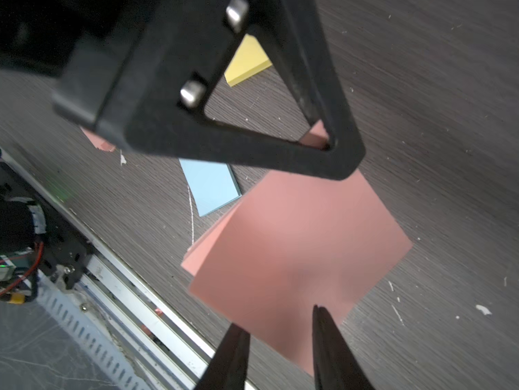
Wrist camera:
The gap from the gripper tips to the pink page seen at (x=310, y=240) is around 3.1 cm.
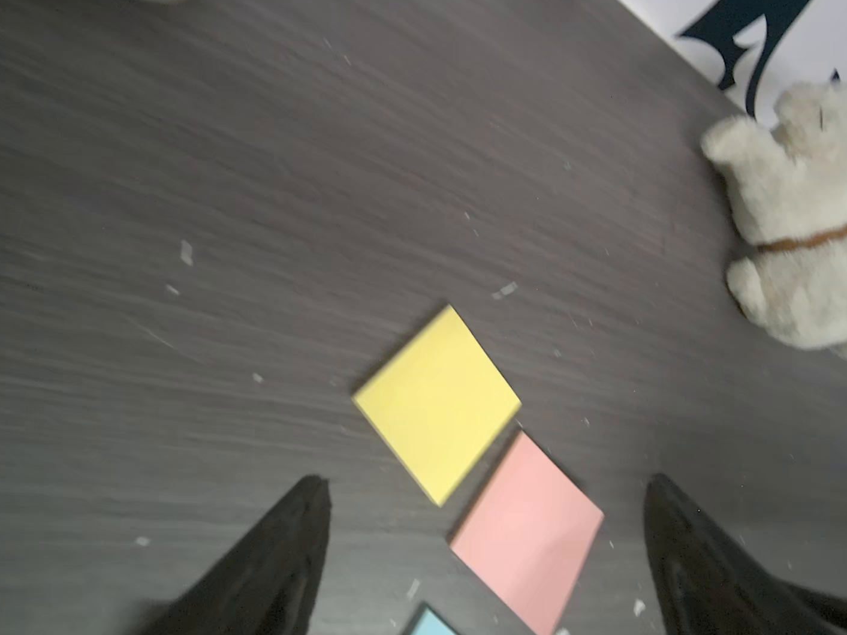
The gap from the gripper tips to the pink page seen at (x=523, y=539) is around 19.3 cm.
